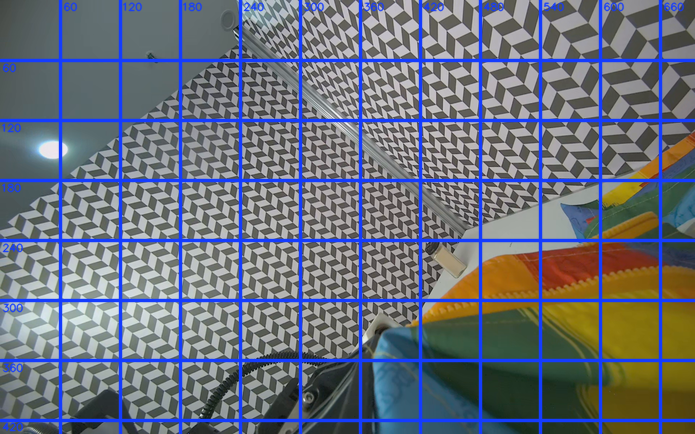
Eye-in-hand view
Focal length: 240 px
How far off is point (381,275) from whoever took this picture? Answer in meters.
0.782

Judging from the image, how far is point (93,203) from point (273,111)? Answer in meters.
0.502

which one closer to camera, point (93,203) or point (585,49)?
point (585,49)

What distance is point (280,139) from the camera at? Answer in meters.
0.754

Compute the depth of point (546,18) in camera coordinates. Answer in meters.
0.340

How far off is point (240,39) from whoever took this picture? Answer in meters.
0.740

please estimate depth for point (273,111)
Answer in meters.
0.762

